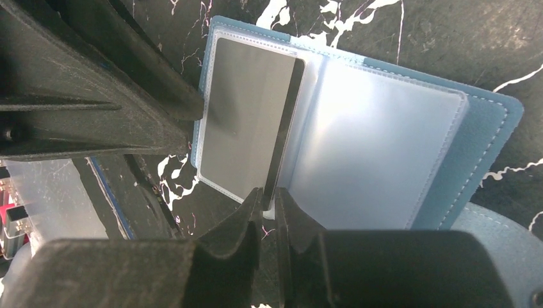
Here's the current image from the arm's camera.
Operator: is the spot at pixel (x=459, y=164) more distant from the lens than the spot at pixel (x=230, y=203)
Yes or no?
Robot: no
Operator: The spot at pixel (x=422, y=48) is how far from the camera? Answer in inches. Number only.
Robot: 4.3
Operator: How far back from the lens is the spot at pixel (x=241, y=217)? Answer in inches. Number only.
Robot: 3.9
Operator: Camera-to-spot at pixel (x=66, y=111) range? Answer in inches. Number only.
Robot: 4.9
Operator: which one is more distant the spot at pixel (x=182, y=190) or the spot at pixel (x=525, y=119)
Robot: spot at pixel (x=182, y=190)
